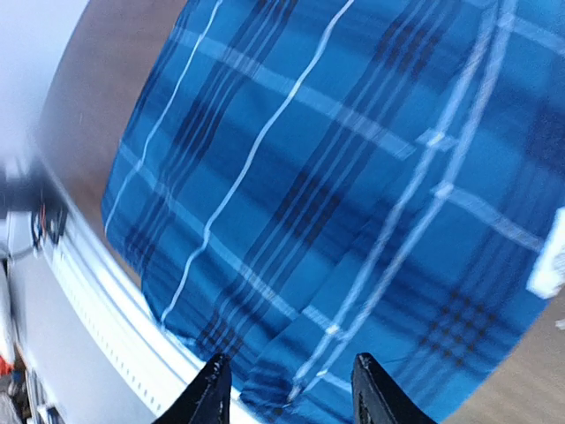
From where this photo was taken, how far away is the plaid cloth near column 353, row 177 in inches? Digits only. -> 7.0
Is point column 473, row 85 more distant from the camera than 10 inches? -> Nope.
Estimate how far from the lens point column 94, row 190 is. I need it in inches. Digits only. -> 11.9
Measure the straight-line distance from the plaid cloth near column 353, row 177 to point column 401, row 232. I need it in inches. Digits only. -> 1.7
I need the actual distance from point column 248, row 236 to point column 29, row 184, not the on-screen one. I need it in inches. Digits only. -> 16.2
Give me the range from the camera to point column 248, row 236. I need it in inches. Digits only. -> 8.1
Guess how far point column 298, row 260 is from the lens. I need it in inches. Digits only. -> 7.5
